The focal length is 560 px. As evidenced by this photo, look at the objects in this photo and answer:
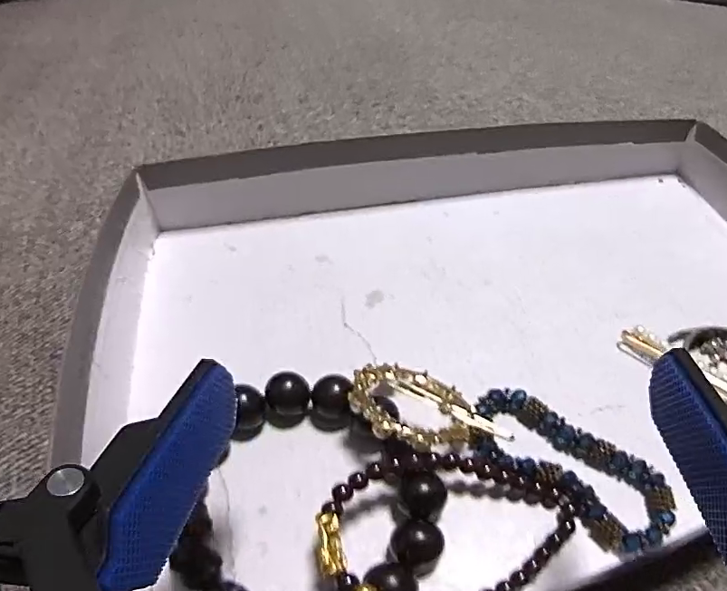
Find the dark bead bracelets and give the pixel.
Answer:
(409, 519)

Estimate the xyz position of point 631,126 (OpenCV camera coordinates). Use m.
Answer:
(0.137, -0.085, 0.253)

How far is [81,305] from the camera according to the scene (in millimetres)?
172

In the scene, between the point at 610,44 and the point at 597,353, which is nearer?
the point at 597,353

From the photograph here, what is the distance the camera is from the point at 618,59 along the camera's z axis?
454 millimetres

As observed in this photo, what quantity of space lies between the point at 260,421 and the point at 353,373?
38 mm

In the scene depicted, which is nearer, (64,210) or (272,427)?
(272,427)

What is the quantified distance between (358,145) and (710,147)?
0.619 feet

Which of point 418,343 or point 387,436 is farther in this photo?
point 418,343

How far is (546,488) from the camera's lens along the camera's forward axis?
0.510 ft

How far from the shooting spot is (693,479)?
0.086 m

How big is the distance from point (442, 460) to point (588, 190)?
17.5 centimetres

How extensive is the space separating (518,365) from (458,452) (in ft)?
0.149

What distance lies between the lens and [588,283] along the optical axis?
22.0 cm

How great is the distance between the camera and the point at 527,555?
0.469 feet

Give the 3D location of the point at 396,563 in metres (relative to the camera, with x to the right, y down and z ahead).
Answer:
(0.007, 0.071, 0.136)

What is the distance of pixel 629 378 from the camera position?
185 mm

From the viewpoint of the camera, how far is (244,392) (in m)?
0.172
